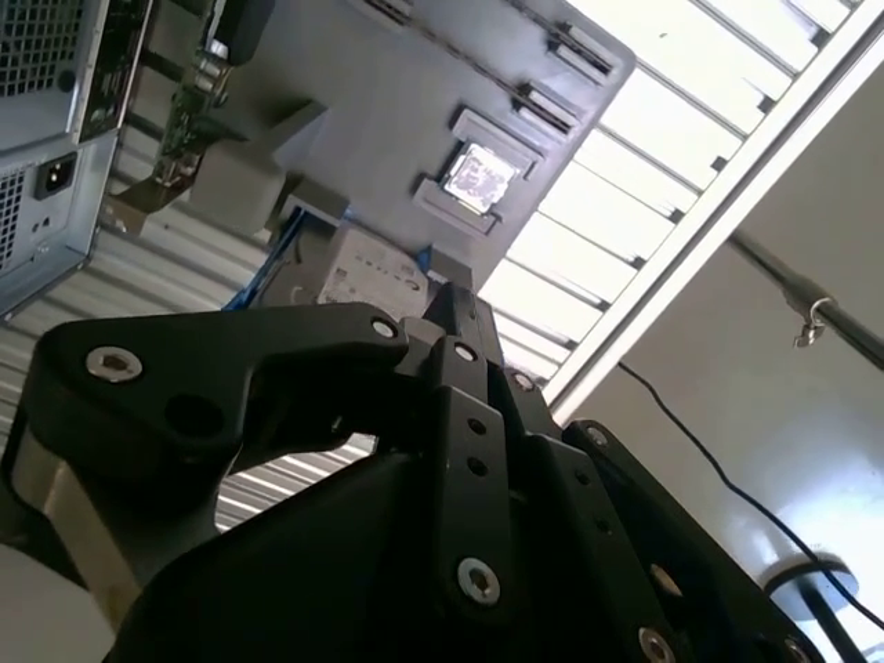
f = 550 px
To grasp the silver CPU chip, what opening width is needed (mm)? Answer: 36 mm.
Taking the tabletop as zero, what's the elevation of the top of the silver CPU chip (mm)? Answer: 15 mm.
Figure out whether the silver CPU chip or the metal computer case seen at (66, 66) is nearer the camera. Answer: The metal computer case.
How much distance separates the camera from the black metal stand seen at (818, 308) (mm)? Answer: 488 mm.
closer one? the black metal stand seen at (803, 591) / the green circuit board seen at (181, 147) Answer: The green circuit board.
